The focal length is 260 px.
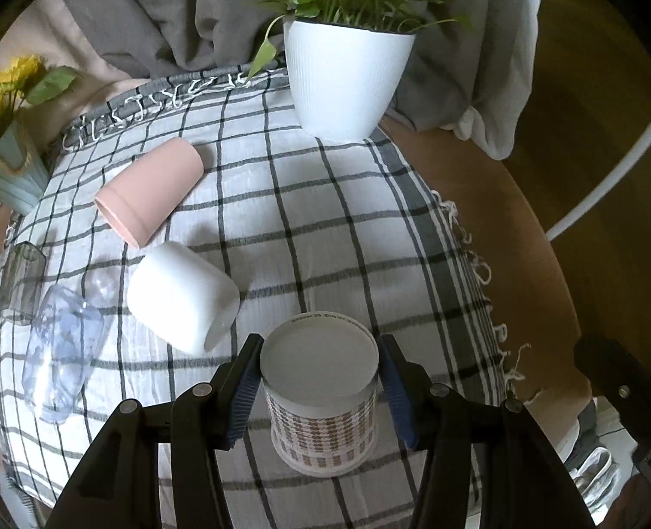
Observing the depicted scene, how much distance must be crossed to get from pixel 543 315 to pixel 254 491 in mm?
346

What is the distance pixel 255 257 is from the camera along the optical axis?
226 mm

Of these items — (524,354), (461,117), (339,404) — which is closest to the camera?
(339,404)

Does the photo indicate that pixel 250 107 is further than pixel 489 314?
Yes

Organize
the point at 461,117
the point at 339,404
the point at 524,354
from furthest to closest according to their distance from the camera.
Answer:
the point at 461,117
the point at 524,354
the point at 339,404

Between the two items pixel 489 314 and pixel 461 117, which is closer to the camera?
pixel 489 314

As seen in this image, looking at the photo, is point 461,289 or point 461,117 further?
point 461,117

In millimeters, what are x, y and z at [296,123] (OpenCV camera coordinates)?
(-38, -186, 312)

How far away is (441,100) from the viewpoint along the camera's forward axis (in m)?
0.29

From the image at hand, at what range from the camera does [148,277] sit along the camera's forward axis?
142 millimetres

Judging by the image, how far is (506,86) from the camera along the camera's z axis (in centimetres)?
25.1

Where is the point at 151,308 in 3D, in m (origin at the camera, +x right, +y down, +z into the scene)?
(-0.112, 0.028, 0.142)

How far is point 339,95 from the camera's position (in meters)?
0.23

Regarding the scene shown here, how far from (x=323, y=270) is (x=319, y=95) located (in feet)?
0.61

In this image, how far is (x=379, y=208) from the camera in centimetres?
25.8

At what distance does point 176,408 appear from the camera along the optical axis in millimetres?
62

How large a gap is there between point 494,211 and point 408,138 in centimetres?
15.3

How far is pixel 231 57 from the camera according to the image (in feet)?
0.96

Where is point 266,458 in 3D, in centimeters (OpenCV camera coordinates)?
(-4.4, 14.6, 15.6)

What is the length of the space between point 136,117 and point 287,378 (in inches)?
18.60

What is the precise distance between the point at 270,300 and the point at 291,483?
151 mm

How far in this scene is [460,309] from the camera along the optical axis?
0.717 ft

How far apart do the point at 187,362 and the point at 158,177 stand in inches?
6.47
